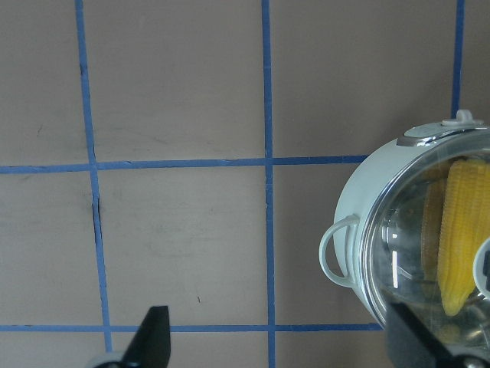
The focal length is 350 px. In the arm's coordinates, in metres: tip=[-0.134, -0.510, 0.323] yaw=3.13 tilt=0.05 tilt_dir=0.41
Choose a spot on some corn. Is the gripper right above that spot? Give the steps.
Corn: at (465, 225)
Where the gripper would land: (268, 197)
Offset right in the image ~ 0.212 m
Offset up in the image ~ -0.016 m
Image right, in the arm's axes = (cos(yaw), sin(yaw)) = (cos(3.13), sin(3.13)) = (-1.000, 0.012)
Image up, in the arm's axes = (-sin(yaw), cos(yaw)) = (-0.012, -1.000)
Move = offset right * image right + offset up * image up = 0.212 * (-1.000, 0.012) + (-0.016) * (-0.012, -1.000) = (-0.212, 0.019) m
Target = tip + move = (-0.134, -0.510) + (-0.212, 0.019) = (-0.346, -0.491) m
Length of the move = sqrt((-0.212)**2 + 0.019**2) = 0.213 m
Lined up (within 0.02 m)? 0.213 >= 0.02, so no
